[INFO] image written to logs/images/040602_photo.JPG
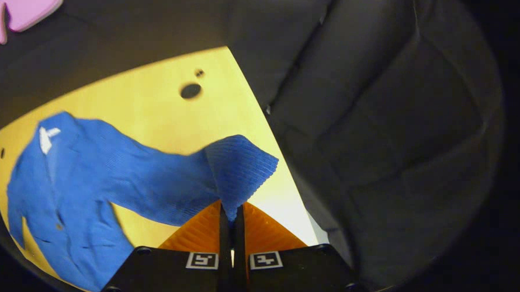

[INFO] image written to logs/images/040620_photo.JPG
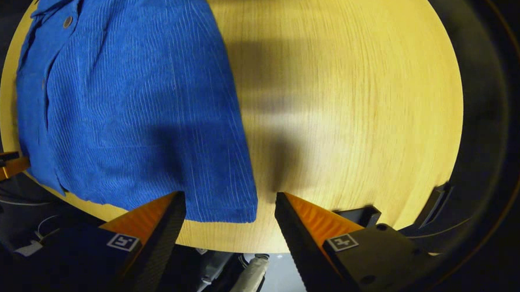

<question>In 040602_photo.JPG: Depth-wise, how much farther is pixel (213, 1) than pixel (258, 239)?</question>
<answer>16.6 centimetres</answer>
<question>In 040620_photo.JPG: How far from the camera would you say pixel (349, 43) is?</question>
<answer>13.0 centimetres</answer>
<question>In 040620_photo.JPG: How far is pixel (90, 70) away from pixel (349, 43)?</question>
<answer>24.8 centimetres</answer>
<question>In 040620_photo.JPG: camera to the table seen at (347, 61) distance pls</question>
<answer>13.4 centimetres</answer>
